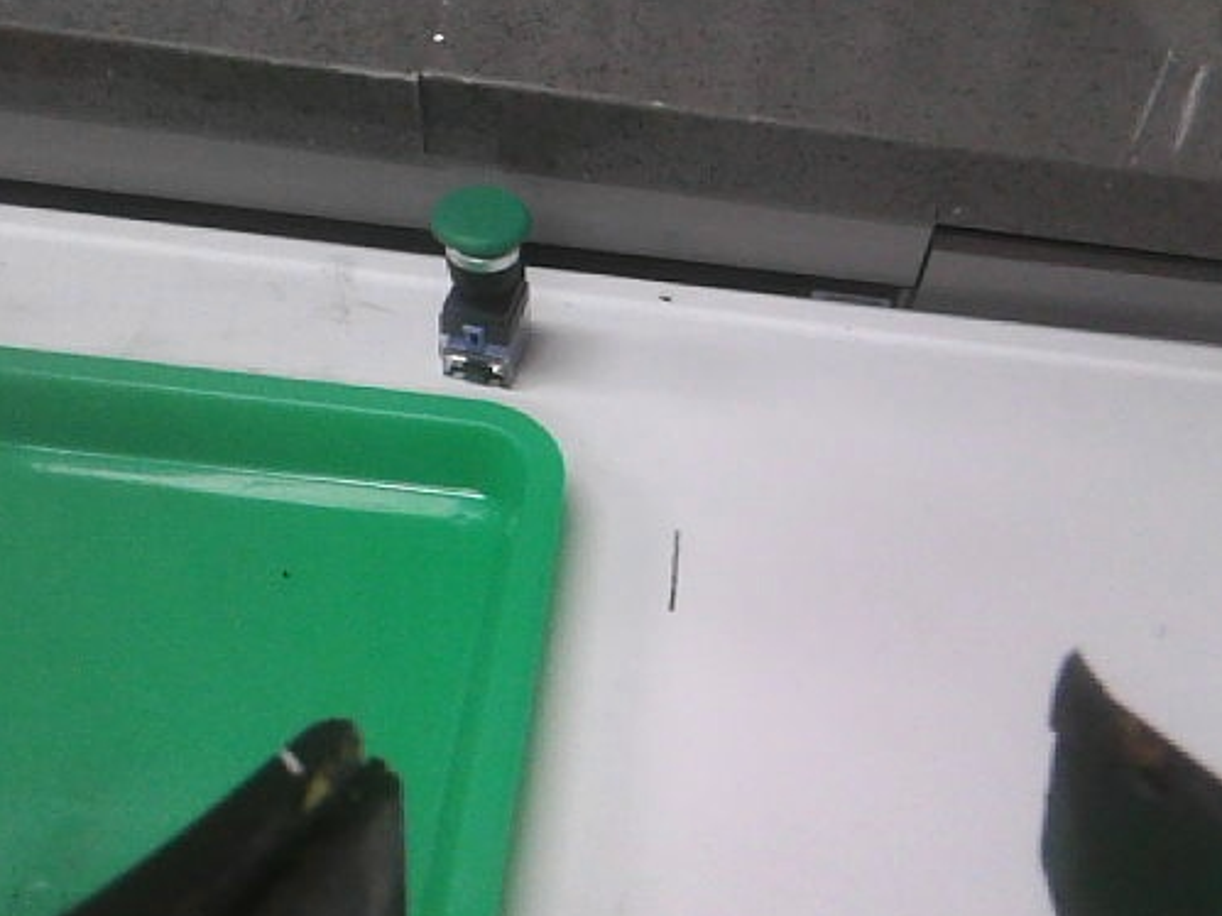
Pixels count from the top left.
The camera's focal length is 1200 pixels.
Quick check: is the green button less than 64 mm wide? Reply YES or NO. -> YES
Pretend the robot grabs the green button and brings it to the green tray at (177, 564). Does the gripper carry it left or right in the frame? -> left
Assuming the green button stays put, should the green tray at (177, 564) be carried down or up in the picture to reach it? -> up
